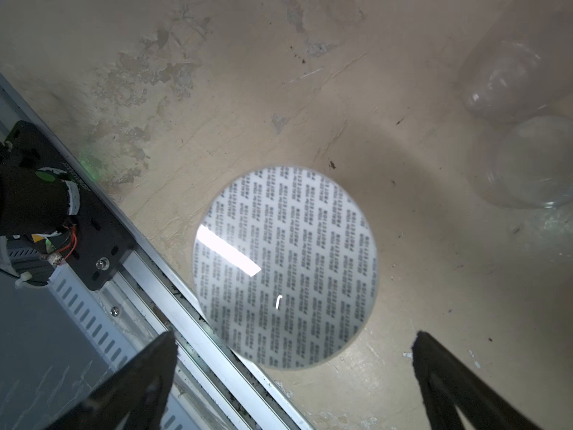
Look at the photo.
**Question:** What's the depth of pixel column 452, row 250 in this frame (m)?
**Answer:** about 0.196m

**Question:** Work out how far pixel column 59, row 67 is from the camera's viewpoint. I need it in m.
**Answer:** about 0.286m

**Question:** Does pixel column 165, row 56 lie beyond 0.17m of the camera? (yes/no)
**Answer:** yes

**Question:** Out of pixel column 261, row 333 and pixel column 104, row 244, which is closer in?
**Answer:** pixel column 261, row 333

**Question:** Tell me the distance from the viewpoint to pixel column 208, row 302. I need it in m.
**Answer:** about 0.112m

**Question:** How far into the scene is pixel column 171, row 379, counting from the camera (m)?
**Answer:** about 0.096m

